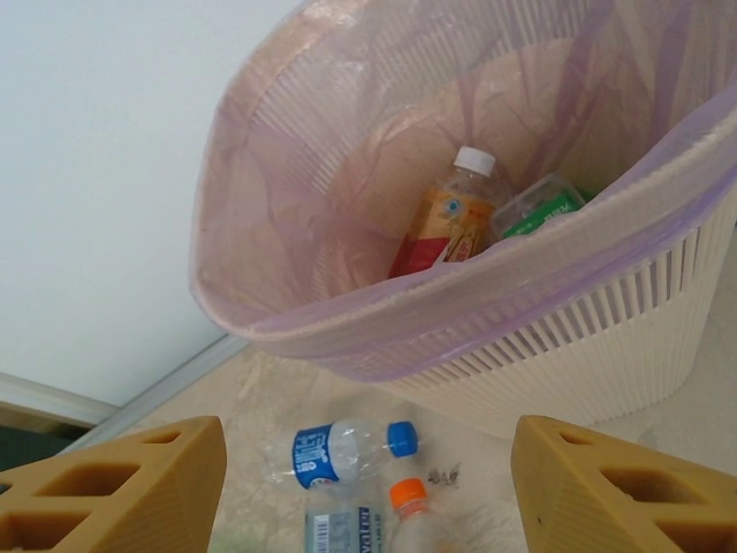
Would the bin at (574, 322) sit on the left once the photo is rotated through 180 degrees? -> yes
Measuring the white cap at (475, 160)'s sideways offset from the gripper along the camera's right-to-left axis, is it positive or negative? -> negative
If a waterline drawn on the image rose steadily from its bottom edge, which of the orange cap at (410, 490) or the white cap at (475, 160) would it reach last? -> the white cap
